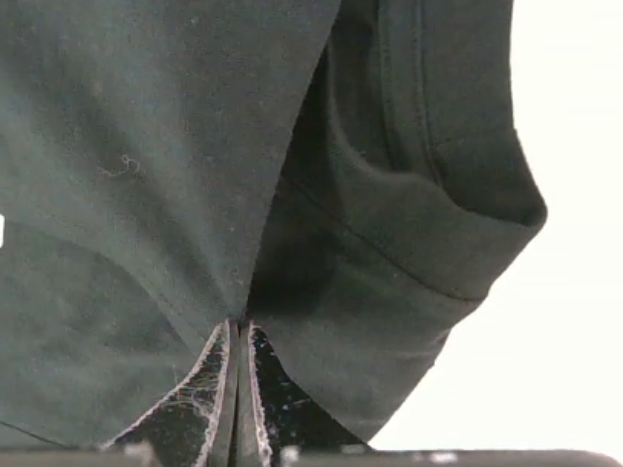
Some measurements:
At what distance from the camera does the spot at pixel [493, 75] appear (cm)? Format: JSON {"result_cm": 15.4}
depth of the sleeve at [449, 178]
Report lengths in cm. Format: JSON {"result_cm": 16.5}
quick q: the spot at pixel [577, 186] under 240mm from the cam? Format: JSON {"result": true}
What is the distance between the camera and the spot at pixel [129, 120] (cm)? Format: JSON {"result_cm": 16.1}
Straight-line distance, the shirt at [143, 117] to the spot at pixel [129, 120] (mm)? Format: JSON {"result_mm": 5}
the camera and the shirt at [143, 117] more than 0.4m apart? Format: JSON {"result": false}
